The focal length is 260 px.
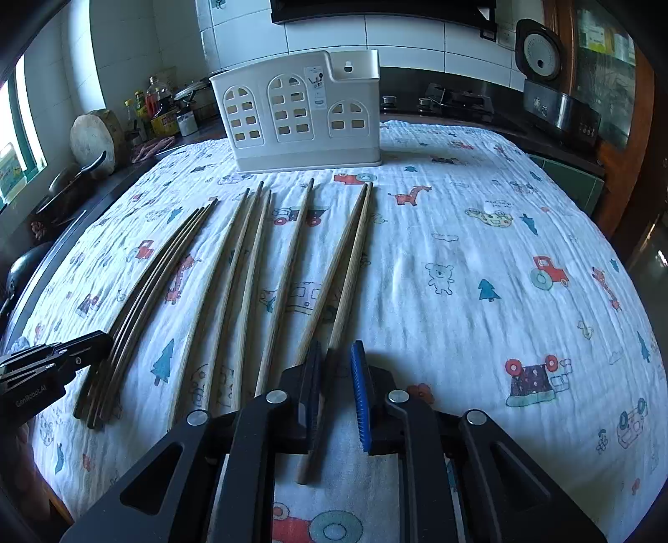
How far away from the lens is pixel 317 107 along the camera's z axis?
230 millimetres

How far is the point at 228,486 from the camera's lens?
4.1 centimetres

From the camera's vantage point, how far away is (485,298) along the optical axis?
0.473 feet

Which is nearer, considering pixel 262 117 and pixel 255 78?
pixel 255 78

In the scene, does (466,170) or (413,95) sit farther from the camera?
(413,95)

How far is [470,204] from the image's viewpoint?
0.212 meters

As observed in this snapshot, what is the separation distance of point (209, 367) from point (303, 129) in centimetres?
25.9

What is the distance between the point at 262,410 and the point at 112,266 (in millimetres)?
274

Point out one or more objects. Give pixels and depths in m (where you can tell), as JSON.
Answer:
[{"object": "rice cooker", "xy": [539, 54]}, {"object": "white utensil holder", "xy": [301, 121], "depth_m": 0.245}, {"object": "cloth", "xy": [501, 251], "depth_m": 0.170}]

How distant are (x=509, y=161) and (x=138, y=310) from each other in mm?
504

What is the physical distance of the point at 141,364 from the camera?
5.29 inches

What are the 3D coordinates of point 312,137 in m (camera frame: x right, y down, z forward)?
(-0.023, -0.168, 0.259)

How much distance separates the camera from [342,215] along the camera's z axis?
0.694ft

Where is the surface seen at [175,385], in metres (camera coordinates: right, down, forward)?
(-0.094, 0.061, 0.125)

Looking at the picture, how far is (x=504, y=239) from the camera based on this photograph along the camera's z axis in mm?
178

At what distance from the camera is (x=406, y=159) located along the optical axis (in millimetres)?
289

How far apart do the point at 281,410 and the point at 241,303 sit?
101 millimetres

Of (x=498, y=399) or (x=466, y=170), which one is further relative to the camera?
(x=466, y=170)
